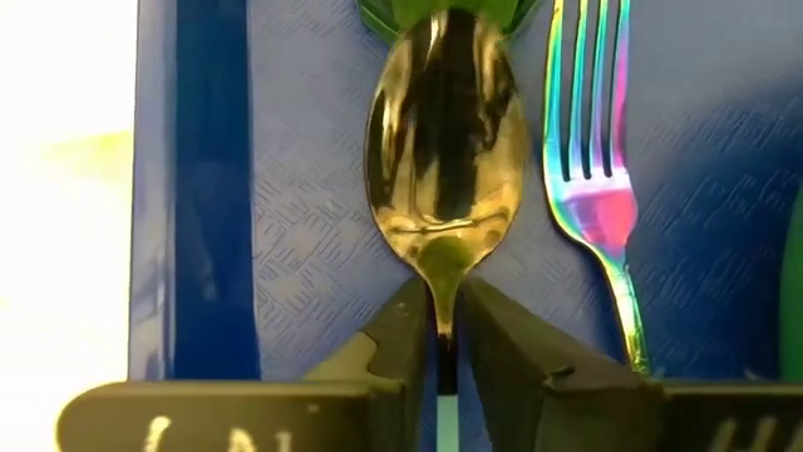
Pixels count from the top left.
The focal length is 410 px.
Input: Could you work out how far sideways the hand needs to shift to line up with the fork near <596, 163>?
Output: 4.0 centimetres to the right.
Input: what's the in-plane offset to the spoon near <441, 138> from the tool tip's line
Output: Move 0.2 centimetres to the left and 4.3 centimetres up to align with the spoon near <441, 138>.
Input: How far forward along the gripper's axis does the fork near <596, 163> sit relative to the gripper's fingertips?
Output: 1.0 centimetres in the pointing direction.
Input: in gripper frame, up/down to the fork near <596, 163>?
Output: Jog 3.5 centimetres up.
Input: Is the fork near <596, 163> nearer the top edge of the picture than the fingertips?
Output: Yes.
